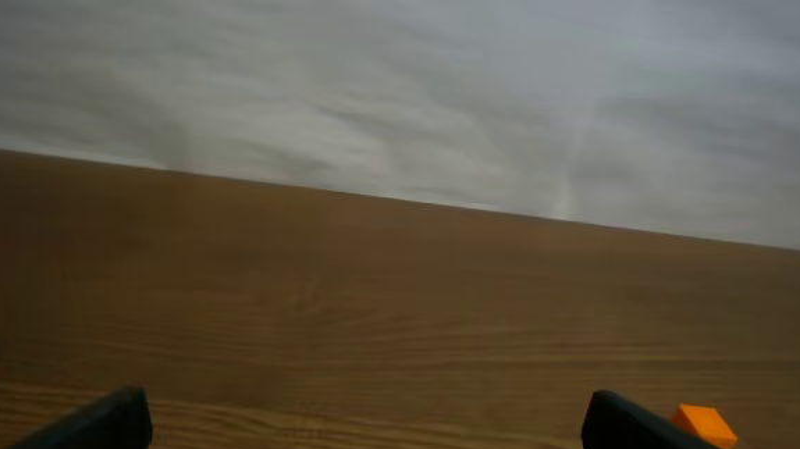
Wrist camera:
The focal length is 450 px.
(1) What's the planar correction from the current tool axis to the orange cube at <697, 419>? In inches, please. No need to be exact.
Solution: Right: 9 inches, then down: 7 inches
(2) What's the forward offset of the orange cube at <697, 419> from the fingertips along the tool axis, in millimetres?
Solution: 166 millimetres
